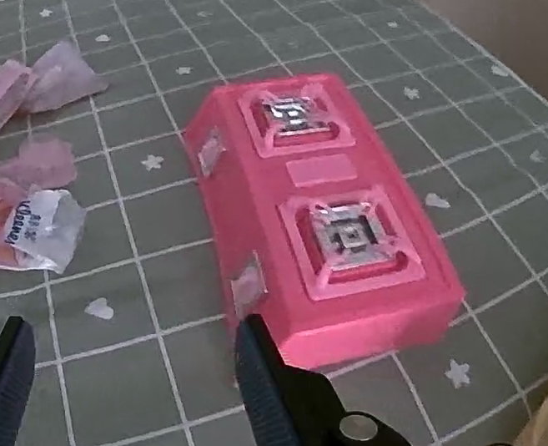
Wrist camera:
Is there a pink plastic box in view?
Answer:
Yep
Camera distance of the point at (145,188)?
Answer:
29.9 centimeters
